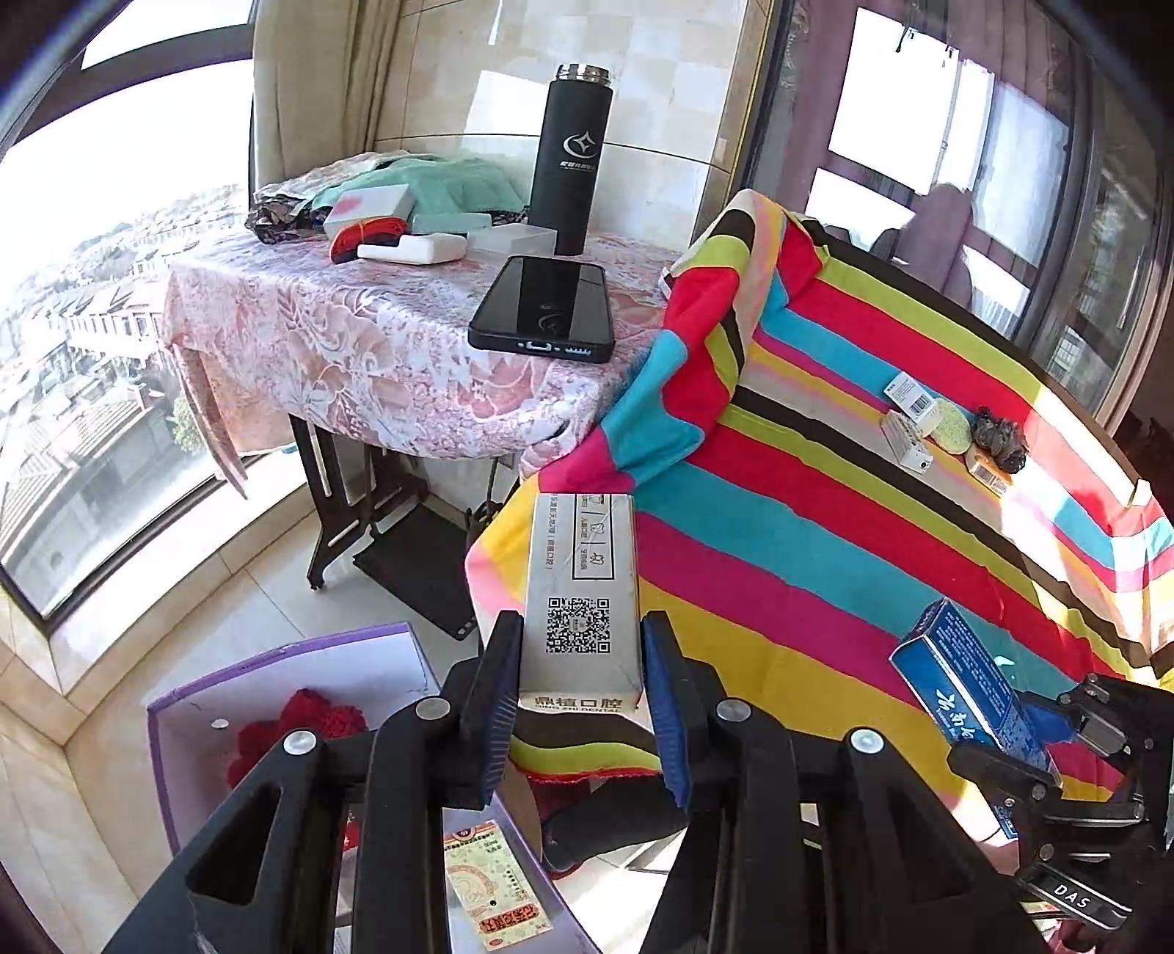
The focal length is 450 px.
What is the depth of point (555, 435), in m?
0.228
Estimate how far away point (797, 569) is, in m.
0.233
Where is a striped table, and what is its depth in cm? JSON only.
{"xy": [844, 529], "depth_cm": 26.6}
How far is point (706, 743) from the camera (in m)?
0.071
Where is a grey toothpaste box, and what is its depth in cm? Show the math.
Location: (580, 588)
Edge pixels: (524, 603), (638, 605)
Apparent span = √((638 - 524)² + (605 - 603)²) = 114 px
Real span ≈ 3.0 cm
Distance = focal length · real span / apparent span = 450 · 3.0 / 114 = 11.8 cm
